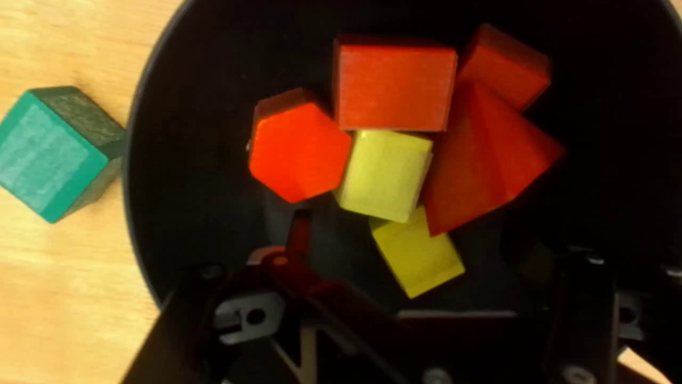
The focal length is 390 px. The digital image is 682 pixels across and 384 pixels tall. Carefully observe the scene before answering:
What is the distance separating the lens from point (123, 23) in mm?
161

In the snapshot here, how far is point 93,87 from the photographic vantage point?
16.9 cm

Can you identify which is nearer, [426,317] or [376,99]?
[426,317]

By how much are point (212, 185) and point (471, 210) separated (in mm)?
95

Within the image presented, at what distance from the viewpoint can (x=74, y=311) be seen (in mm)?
205

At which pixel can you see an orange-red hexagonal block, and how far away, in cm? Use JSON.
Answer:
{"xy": [299, 152], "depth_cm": 14.1}

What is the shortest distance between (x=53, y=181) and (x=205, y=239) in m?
0.067

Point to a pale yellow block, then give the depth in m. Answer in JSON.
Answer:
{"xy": [385, 176], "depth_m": 0.146}

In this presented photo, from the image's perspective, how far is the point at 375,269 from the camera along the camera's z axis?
18.3 cm

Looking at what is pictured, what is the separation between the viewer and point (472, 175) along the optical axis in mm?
135

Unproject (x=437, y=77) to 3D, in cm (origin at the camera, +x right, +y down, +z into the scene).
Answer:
(3.1, -3.8, 12.6)

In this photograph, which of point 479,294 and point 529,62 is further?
point 479,294

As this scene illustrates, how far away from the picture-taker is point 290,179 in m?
0.146

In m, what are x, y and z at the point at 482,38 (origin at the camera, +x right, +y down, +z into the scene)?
(0.046, -0.051, 0.128)

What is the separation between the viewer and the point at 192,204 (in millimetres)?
139

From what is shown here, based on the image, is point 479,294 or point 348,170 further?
point 479,294

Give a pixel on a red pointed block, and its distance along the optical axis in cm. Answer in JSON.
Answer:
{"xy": [495, 155], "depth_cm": 12.7}

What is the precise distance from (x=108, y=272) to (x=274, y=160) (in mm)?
121

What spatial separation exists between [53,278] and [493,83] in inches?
8.81

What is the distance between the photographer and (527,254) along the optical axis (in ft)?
0.470
